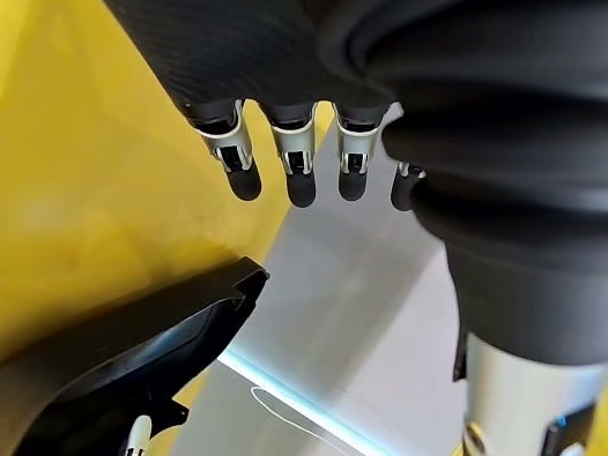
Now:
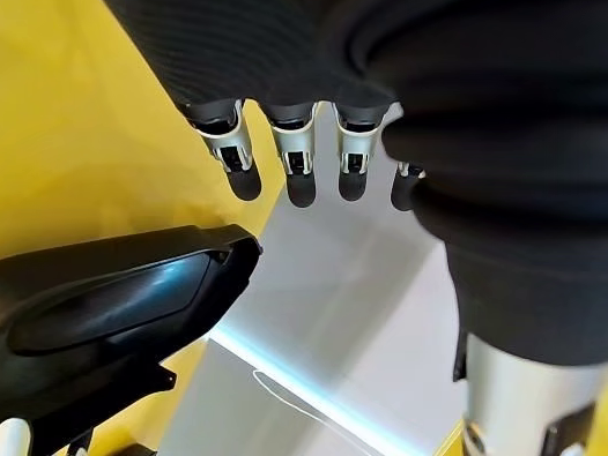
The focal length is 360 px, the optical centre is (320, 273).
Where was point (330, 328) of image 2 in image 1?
[327, 344]
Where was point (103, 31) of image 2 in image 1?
[141, 104]
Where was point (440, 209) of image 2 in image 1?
on the gripper
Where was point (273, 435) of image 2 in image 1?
[272, 451]
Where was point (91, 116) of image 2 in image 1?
[127, 178]
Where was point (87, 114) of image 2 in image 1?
[123, 178]
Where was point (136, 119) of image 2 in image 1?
[164, 175]
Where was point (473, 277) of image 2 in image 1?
on the gripper
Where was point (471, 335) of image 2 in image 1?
on the gripper
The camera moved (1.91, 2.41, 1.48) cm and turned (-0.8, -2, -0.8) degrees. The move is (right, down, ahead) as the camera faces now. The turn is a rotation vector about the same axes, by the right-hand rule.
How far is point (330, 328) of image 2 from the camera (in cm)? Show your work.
Same point in image 1: (327, 344)
Lens distortion: small
Corrected for the turn = (327, 344) rotated by (0.8, 2, 0.8) degrees = (339, 339)
Disparity in y = 339 - 328 = 11 px
Pixels from centre = 339 - 273 = 66 px
Depth = (focal length * move down - pixels from centre * move ahead) / disparity = (360 * 2.41 - 66 * 1.48) / 11 = (867.6 - 97.68) / 11 = 769.92 / 11 = 70.0 cm
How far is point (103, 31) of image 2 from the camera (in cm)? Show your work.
Same point in image 1: (141, 104)
Lens distortion: small
Corrected for the turn = (141, 104) rotated by (0.8, 2, 0.8) degrees = (158, 98)
Disparity in y = 98 - 31 = 67 px
Pixels from centre = 98 - 273 = -175 px
Depth = (focal length * move down - pixels from centre * move ahead) / disparity = (360 * 2.41 - (-175) * 1.48) / 67 = (867.6 - (-259)) / 67 = 1126.6 / 67 = 16.8 cm
